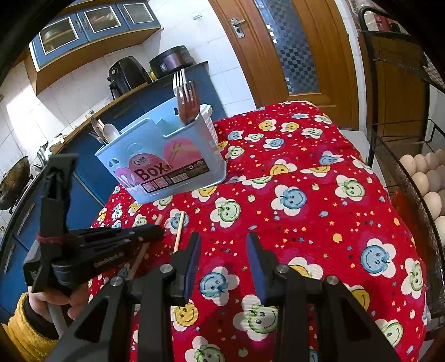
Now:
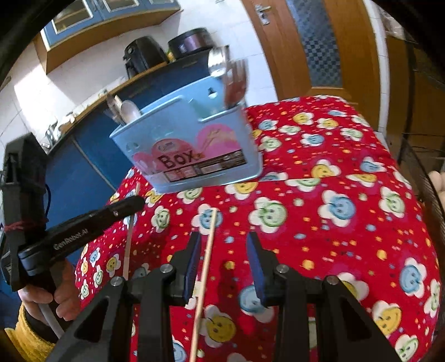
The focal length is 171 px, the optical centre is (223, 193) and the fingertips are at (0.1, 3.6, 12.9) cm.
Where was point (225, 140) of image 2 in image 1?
[188, 151]
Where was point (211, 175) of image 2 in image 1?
[181, 184]
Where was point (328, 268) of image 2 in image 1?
[279, 254]
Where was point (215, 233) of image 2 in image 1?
[182, 232]
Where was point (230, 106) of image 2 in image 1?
[187, 122]
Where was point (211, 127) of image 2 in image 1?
[174, 142]
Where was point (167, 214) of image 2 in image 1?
[144, 220]
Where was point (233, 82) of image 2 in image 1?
[185, 102]
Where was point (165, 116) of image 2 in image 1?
[137, 135]
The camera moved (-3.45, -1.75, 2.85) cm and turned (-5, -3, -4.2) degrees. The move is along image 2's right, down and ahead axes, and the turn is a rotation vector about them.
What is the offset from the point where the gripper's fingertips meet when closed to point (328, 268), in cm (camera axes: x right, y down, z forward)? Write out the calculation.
Match in image 1: (279, 254)
Lens distortion: too large to triangulate
Estimated depth ≈ 11.4 cm
Right of the camera ≈ 8.9 cm
Down from the camera ≈ 6.3 cm
Offset = (right, down, depth) − fingertips = (8.9, 6.3, 11.4) − (0.1, 3.6, 12.9) = (8.8, 2.7, -1.5) cm
Would the fingertips close on that exact spot? no
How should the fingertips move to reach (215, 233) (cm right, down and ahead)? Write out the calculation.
Match in image 1: (182, 232)
Lens distortion: too large to triangulate
Estimated depth ≈ 18.9 cm
Right of the camera = (x − centre x) × depth ÷ focal length = (215 − 223) × 18.9 ÷ 171 = -0.9 cm
Down from the camera = (y − centre y) × depth ÷ focal length = (233 − 193) × 18.9 ÷ 171 = 4.4 cm
Offset = (right, down, depth) − fingertips = (-0.9, 4.4, 18.9) − (0.1, 3.6, 12.9) = (-1.0, 0.8, 6.0) cm
Would the fingertips close on that exact spot? no
